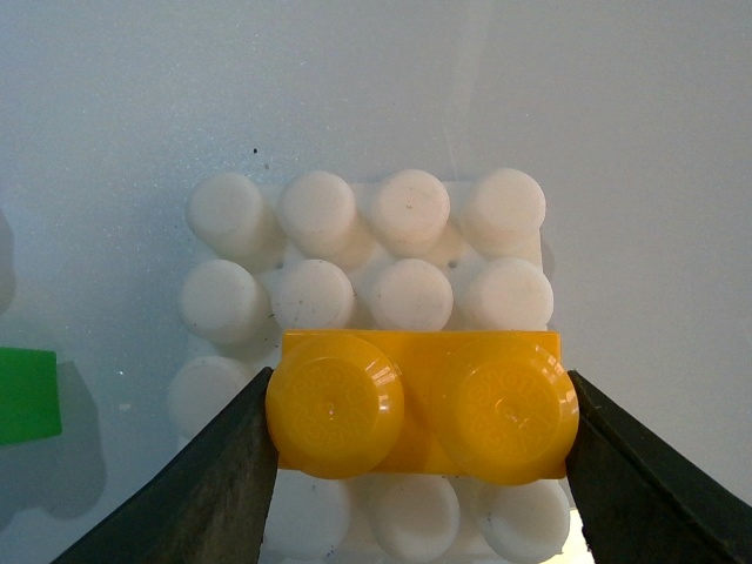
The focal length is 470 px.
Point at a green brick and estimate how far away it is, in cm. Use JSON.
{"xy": [26, 394], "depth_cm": 15.1}
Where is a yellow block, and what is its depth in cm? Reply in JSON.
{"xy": [422, 403], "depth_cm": 9.3}
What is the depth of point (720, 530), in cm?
6.1
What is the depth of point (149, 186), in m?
0.188
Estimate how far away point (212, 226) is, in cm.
15.3
